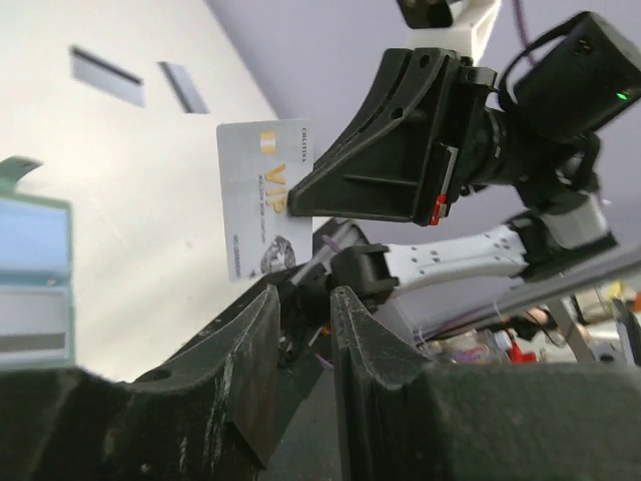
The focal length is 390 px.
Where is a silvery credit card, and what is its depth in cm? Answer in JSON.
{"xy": [265, 157], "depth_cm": 19.4}
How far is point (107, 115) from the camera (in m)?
0.446
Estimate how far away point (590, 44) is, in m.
0.218
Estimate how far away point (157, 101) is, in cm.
52.2
